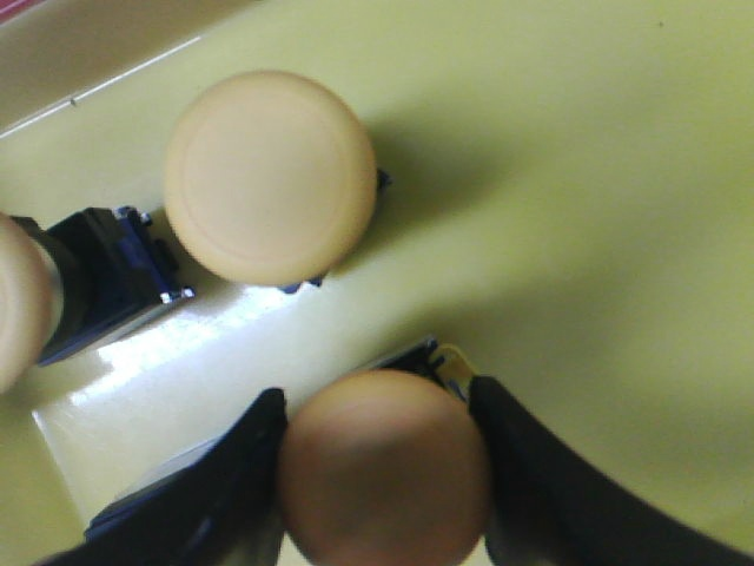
What's the approach distance from the fingertips to the yellow tray at column 561, row 230?
roughly 2.8 inches
Compute the distance from the fingertips to the yellow cap at column 271, row 168.
roughly 2.2 inches
Operator check: the yellow tray at column 561, row 230 left or right of TCP?
right
